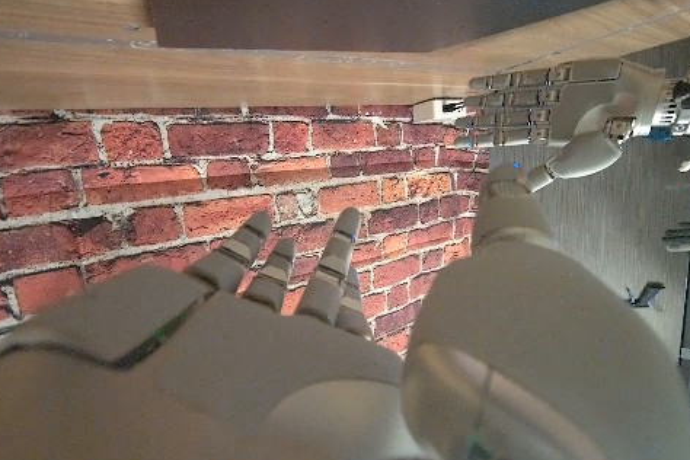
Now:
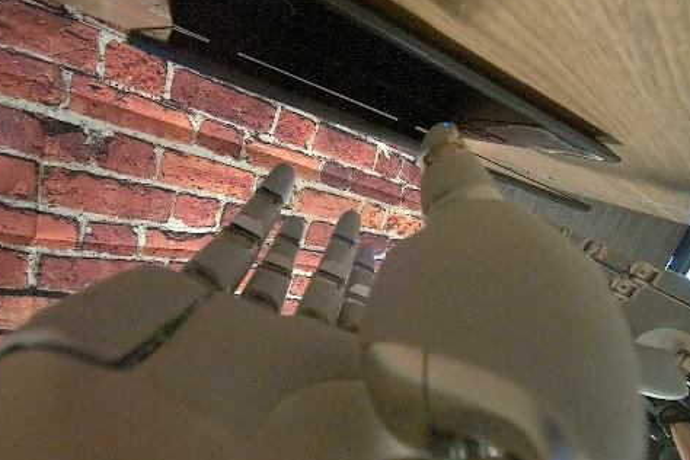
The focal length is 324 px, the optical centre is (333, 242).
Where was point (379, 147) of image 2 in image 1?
[373, 122]
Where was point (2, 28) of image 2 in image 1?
[10, 155]
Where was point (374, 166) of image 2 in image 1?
[376, 141]
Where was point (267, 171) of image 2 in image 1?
[279, 188]
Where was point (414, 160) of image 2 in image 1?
[410, 121]
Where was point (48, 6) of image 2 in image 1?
[41, 118]
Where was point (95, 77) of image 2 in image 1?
[101, 165]
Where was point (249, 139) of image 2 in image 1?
[254, 164]
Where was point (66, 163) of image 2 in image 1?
[102, 255]
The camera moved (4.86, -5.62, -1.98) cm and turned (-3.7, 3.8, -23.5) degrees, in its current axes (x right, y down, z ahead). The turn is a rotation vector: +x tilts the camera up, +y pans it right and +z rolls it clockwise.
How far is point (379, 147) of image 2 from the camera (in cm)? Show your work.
In image 1: (373, 122)
Lens distortion: small, but non-square pixels can throw off triangulation
Estimated depth ~ 84.0 cm
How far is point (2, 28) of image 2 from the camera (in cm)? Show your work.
In image 1: (10, 155)
Lens distortion: small, but non-square pixels can throw off triangulation
Estimated depth ~ 44.2 cm
